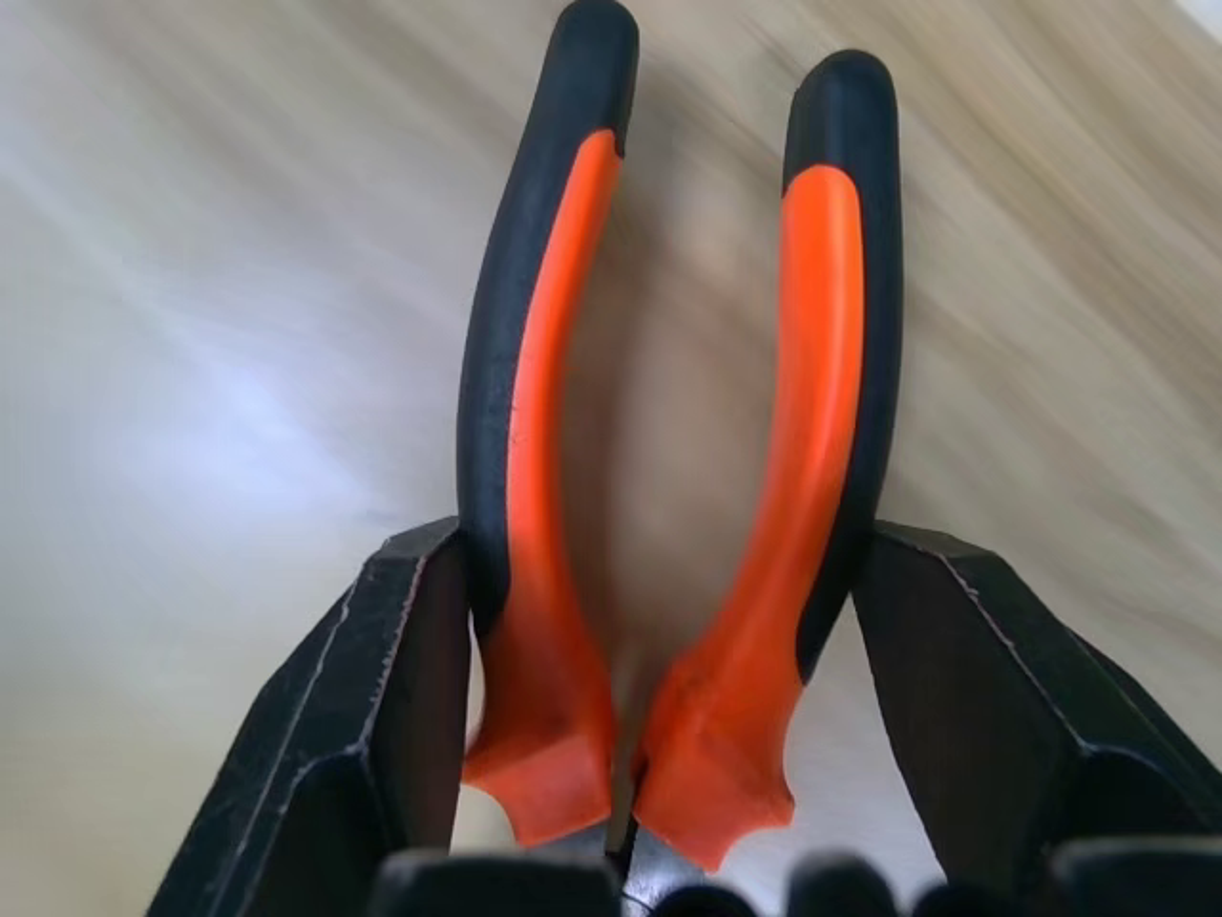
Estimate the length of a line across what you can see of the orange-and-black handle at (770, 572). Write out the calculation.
Physical size ~ 10.5 cm
Endpoints: (701, 865), (889, 75)
Apparent size = sqrt((889 - 701)**2 + (865 - 75)**2) = 812 px
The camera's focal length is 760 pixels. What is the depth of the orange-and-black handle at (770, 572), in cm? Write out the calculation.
Depth = focal length * physical size / apparent size = 760 * 10.5 / 812 = 9.8 cm
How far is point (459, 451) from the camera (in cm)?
8.9
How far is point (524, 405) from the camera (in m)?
0.088
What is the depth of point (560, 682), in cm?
9.0
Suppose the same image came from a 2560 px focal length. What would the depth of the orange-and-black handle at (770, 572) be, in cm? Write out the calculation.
Depth = focal length * physical size / apparent size = 2560 * 10.5 / 812 = 33.1 cm
